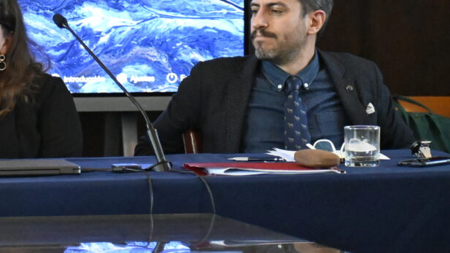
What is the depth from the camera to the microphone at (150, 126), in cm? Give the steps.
Opposite edges: (59, 13), (170, 170)
True span across the line of sight ~ 44.7 cm
Span in the image = sqrt((170 - 59)**2 + (170 - 13)**2) = 192 px
Focal length ~ 3400 px
Depth = focal length * true span / span in the image = 3400 * 44.7 / 192 = 791.6 cm
